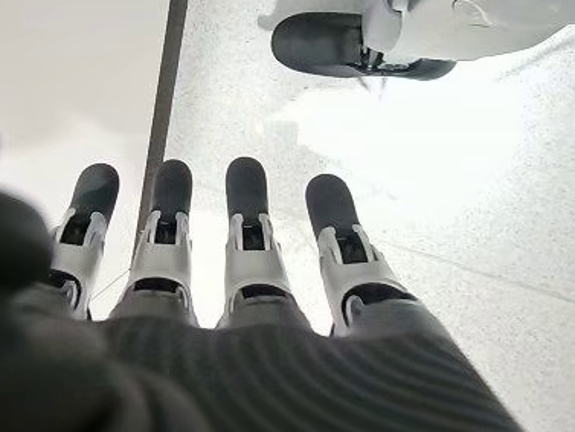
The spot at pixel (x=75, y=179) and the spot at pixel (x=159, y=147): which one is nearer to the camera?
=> the spot at pixel (x=75, y=179)
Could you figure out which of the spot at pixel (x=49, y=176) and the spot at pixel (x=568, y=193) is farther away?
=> the spot at pixel (x=568, y=193)
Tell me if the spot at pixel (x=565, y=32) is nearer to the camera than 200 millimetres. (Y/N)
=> N
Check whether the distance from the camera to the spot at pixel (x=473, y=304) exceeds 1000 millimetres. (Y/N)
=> N
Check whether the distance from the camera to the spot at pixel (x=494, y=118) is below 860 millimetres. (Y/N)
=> Y
